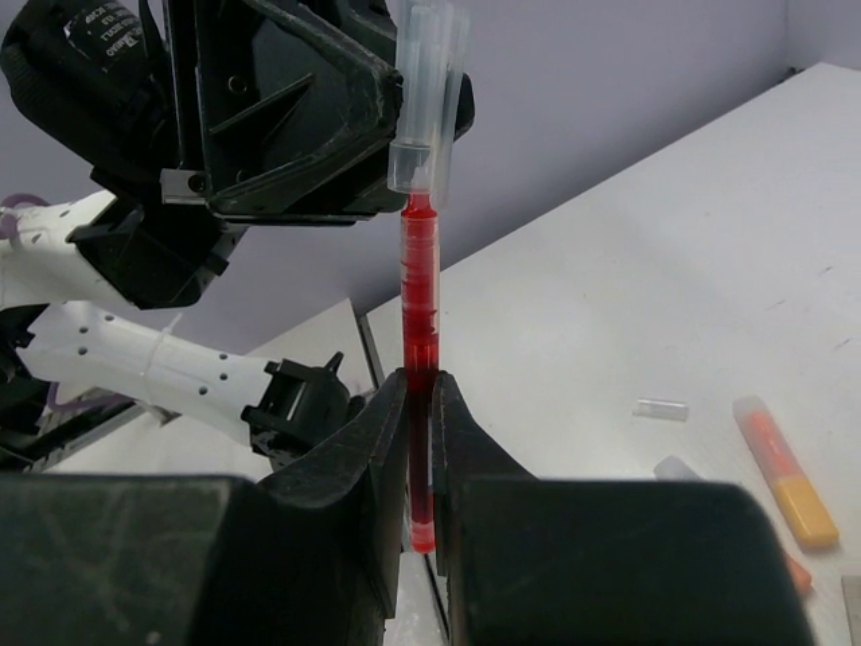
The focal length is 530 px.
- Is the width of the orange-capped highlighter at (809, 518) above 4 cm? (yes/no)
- no
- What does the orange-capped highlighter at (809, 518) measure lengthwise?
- 12.0 cm
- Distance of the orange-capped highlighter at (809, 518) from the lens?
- 34.2 cm
